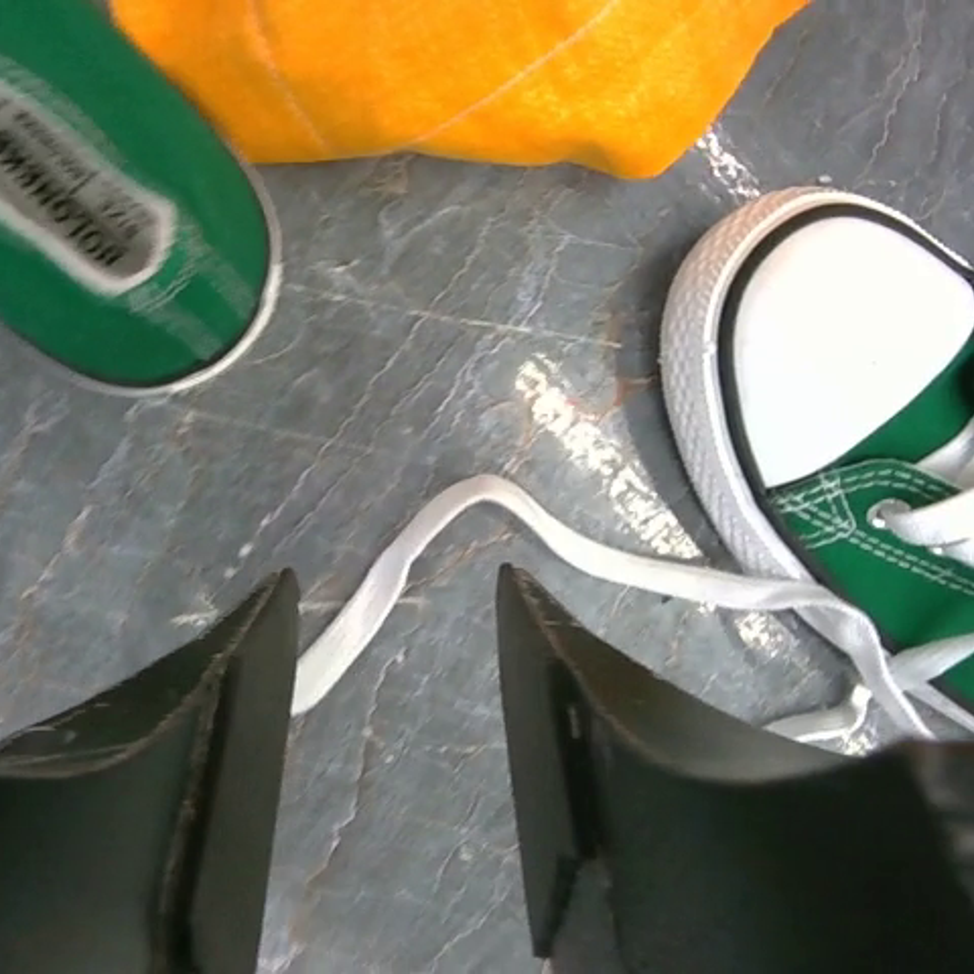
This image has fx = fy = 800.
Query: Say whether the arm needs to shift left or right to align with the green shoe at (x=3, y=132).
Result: left
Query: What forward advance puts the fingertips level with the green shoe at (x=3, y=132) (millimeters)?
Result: 68 millimeters
